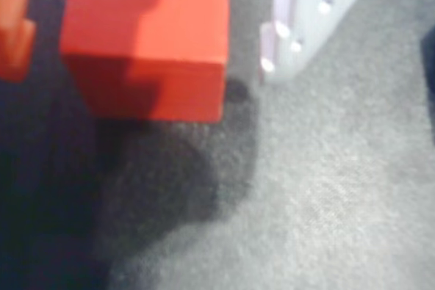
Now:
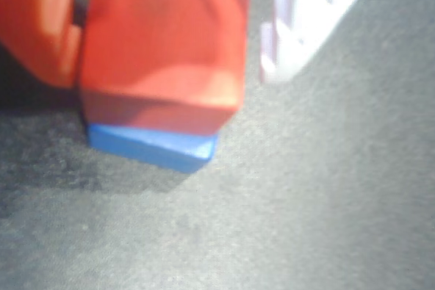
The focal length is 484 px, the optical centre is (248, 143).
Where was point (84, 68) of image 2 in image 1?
moved
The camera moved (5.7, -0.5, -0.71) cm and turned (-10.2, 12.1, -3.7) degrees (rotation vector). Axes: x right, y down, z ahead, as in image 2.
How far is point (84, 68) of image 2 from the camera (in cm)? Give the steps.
Same point in image 1: it moved, so can't triangulate
Depth ≈ 7.7 cm
